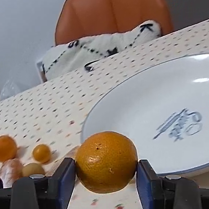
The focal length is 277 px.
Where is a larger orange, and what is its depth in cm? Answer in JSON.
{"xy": [106, 161], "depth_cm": 13.6}
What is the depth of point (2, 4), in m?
1.694
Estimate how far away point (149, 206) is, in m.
0.097
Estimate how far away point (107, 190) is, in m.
0.138
